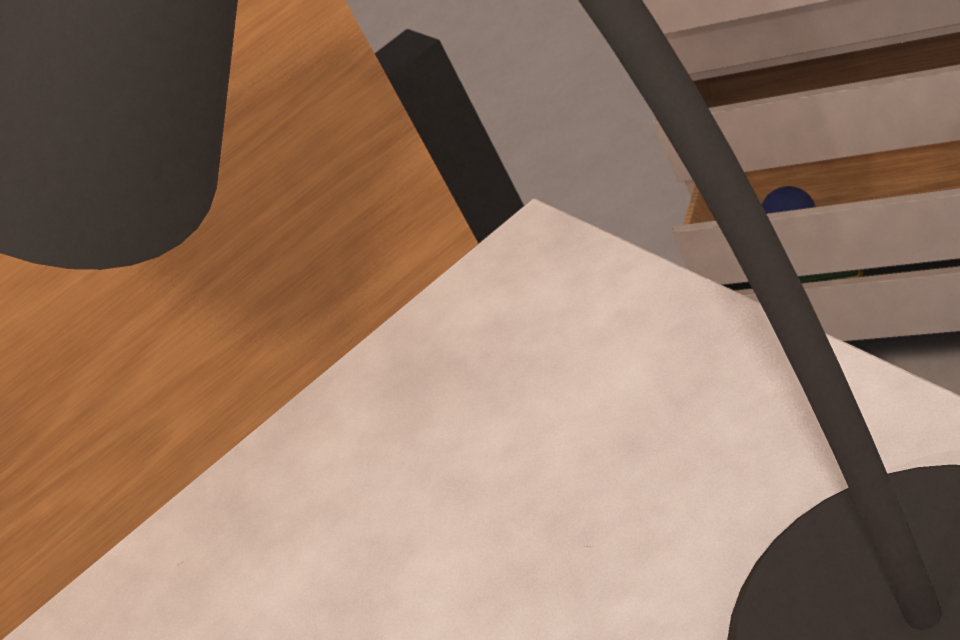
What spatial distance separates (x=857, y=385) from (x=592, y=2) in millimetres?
297

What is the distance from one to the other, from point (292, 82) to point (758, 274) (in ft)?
1.67

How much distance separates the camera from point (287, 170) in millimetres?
854

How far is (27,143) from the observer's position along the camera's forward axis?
13.50 inches

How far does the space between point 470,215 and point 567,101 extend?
65.0 centimetres

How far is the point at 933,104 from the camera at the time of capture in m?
1.56

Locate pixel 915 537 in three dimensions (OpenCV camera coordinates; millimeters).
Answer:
(148, 74, 495)

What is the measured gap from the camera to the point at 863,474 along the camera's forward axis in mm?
423

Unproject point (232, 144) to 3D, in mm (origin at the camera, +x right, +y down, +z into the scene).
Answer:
(-141, -100, 829)

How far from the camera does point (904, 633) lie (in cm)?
46.9

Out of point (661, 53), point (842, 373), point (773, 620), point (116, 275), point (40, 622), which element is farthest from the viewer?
point (116, 275)

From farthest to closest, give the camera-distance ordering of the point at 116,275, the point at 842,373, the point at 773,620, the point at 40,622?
the point at 116,275, the point at 40,622, the point at 773,620, the point at 842,373

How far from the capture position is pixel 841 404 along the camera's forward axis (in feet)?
1.33

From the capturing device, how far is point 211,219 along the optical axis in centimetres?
83.7

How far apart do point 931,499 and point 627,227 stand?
1638mm

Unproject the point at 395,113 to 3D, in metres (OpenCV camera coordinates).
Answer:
(-0.051, -0.125, 0.881)

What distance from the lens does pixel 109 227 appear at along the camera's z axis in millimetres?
363

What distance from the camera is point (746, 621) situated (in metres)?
0.50

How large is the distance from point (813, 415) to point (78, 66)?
13.64 inches

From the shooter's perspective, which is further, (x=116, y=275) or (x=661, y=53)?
(x=116, y=275)

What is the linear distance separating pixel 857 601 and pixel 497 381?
0.768 ft

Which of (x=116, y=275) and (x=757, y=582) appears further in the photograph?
(x=116, y=275)
